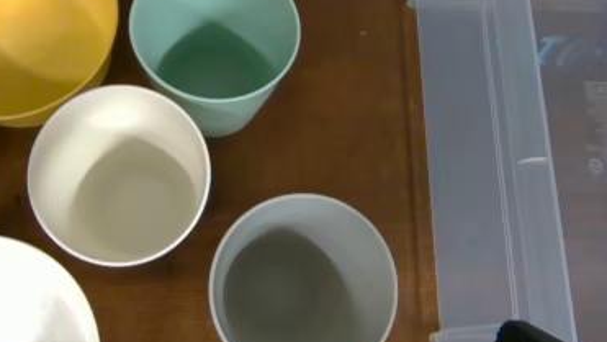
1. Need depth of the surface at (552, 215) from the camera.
~19.2 centimeters
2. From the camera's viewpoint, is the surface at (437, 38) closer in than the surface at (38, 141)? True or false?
false
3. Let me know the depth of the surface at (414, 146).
~33.5 centimeters
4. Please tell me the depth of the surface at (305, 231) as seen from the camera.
~27.2 centimeters
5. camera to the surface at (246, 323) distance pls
~28.4 centimeters
